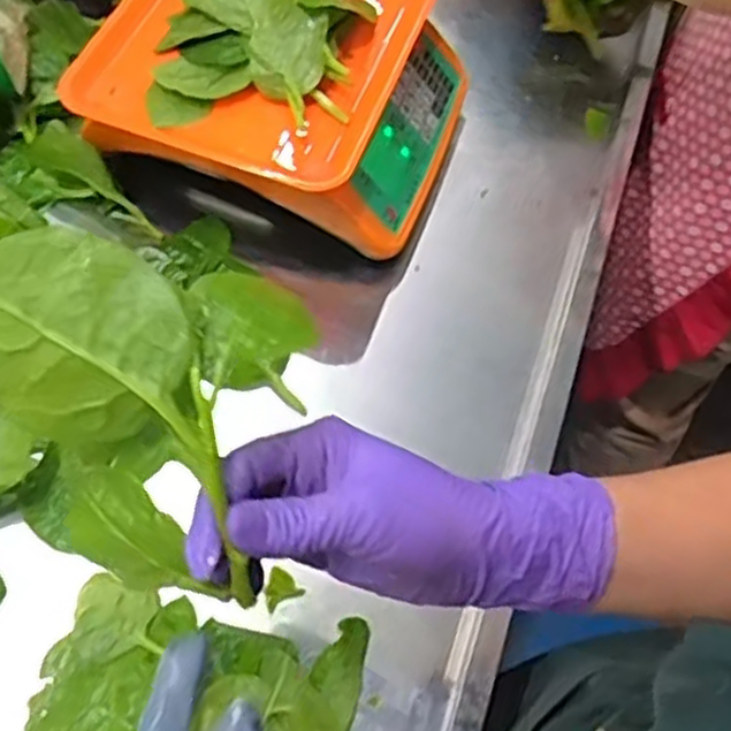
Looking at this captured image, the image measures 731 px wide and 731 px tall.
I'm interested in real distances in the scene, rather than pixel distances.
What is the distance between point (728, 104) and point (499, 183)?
20.3 cm

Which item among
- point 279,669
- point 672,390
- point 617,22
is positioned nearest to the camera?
point 279,669

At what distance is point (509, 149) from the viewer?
2.507ft

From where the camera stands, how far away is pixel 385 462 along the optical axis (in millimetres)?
344

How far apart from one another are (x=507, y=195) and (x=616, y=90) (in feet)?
0.796

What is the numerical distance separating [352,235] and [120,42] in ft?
0.776

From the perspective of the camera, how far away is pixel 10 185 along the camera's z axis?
2.173 feet

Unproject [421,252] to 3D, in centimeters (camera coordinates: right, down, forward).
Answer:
(4.7, -9.5, 69.2)

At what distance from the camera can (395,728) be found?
1.806 feet

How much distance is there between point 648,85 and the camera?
86.0cm

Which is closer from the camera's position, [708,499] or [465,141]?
[708,499]

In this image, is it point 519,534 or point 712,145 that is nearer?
point 519,534

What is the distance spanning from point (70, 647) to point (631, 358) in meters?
0.652

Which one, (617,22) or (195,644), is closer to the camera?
(195,644)

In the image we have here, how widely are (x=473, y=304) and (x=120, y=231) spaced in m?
0.303

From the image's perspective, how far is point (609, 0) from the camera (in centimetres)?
77.0

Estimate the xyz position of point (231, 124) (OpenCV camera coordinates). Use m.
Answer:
(-0.098, -0.176, 0.591)

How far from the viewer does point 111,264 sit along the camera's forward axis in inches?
11.26

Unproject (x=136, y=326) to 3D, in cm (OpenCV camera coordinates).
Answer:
(-8.0, -1.4, 28.9)

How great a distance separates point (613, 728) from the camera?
391mm

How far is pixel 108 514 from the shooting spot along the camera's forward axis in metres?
0.321

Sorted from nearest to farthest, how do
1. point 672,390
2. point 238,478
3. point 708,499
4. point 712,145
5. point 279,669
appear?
point 238,478, point 708,499, point 279,669, point 712,145, point 672,390

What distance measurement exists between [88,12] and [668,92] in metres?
0.567
